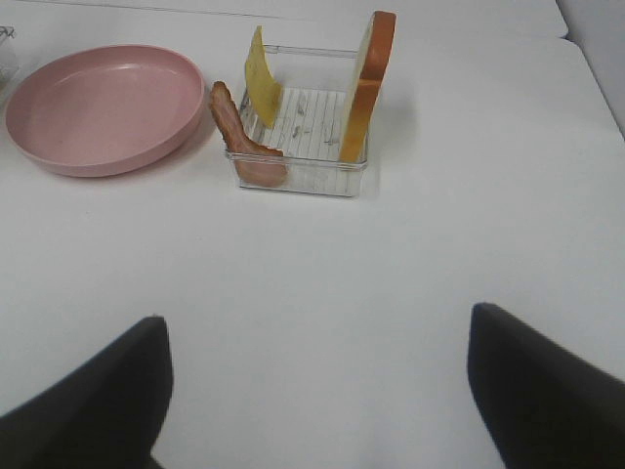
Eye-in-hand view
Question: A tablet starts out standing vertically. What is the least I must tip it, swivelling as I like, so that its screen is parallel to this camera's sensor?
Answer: around 52 deg

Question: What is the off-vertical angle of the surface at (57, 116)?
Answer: around 86 deg

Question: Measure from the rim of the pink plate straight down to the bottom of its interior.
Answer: around 2.5cm

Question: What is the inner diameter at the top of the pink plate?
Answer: around 19.6cm

